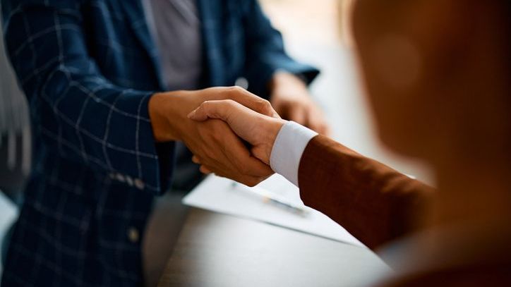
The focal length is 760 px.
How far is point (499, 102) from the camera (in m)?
0.794
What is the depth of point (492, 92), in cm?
79.4
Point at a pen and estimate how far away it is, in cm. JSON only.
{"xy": [274, 199], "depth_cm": 116.5}
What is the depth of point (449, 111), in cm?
81.5
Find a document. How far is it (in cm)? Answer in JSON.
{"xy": [266, 205], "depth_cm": 116.2}
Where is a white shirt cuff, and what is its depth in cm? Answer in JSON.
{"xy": [290, 149], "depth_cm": 102.6}
